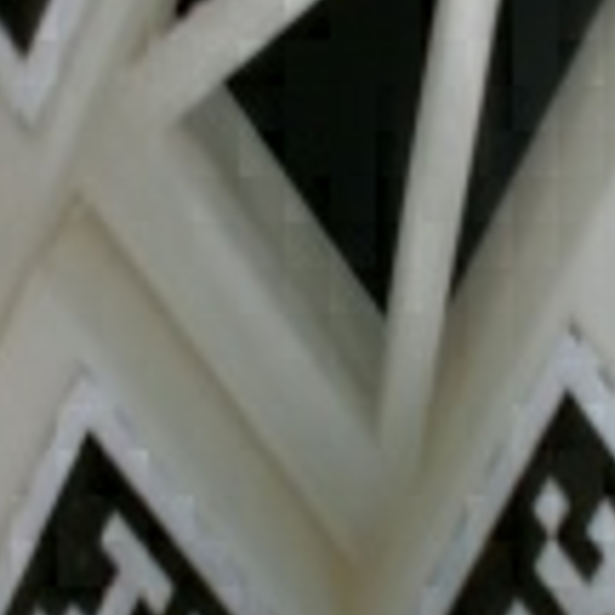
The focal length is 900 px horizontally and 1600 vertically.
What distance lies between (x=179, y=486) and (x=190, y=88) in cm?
2.3

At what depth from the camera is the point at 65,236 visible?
9.2 centimetres

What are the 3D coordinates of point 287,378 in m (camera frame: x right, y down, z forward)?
(-0.002, 0.004, 0.099)

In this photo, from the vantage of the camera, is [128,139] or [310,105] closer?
[128,139]

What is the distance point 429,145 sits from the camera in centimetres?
9.6

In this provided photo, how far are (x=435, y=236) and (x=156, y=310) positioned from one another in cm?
3.0

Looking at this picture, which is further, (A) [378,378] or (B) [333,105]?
(B) [333,105]

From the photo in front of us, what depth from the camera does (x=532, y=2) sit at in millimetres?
178

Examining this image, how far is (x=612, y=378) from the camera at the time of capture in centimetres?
8.9

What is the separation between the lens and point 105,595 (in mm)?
95

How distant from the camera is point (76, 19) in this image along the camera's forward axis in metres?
0.086

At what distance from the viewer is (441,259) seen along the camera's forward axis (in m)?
0.097

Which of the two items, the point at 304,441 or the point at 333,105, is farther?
the point at 333,105

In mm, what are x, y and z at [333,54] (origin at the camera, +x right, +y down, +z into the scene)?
(5, -28, 180)

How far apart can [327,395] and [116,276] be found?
2.4 cm

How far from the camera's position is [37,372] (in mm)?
91

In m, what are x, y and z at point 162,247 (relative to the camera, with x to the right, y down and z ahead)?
(-0.015, -0.004, 0.097)

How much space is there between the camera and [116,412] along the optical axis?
92 millimetres

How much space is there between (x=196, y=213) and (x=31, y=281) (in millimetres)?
17
